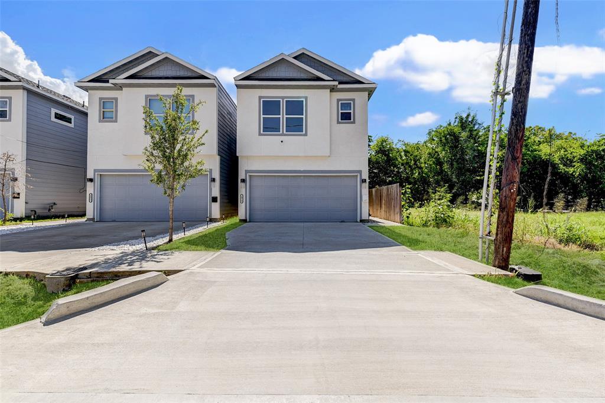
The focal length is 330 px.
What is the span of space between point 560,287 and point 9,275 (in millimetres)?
9376

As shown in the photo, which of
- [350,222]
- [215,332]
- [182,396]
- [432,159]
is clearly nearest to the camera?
[182,396]

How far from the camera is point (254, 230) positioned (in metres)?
12.1

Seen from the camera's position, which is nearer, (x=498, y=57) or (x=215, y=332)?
(x=215, y=332)

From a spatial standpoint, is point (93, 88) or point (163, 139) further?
point (93, 88)

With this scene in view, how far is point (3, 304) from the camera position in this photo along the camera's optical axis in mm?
4824

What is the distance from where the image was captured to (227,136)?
56.9ft

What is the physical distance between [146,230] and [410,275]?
32.5 ft

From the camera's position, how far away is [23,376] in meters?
2.81

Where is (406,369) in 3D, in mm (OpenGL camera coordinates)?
(911, -1468, -2896)

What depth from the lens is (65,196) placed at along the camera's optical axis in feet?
58.5

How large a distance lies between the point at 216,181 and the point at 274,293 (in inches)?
442

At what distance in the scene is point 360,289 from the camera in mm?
5191

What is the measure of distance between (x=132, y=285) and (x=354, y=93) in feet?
42.9

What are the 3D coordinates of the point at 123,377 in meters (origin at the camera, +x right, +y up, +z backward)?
(-1.51, -1.48, -2.79)

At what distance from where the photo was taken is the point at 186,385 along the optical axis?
2.67 metres

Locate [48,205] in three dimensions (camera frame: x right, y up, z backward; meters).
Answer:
(-12.79, -0.22, -16.72)

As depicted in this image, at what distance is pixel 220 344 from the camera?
3.36 m

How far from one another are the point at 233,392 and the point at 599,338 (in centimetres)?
392

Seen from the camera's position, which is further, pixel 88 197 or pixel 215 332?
pixel 88 197

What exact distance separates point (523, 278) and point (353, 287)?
306 cm

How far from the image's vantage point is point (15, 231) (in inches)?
463

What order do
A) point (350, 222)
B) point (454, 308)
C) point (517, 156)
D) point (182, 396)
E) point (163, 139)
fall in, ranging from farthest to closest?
1. point (350, 222)
2. point (163, 139)
3. point (517, 156)
4. point (454, 308)
5. point (182, 396)
